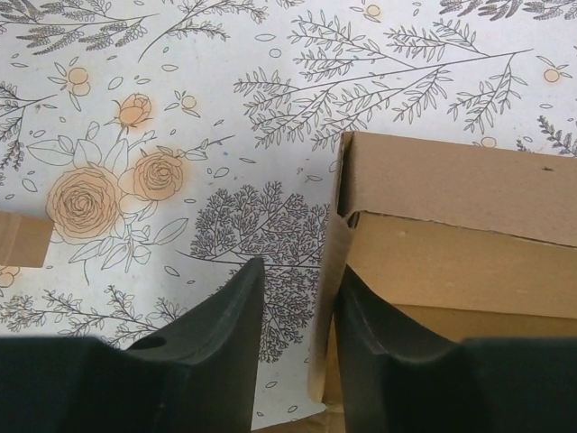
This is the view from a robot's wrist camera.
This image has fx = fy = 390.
Give me the side offset to the small cardboard scrap at (3, 235), measured from the fingertips. In centimetres, please. Just the number. Count left as positive.
Answer:
13.5
Along the line the hand is pointing, how far ahead of the fingertips does the small cardboard scrap at (3, 235) lie in centimetres? Just the number.
Answer:
2.4
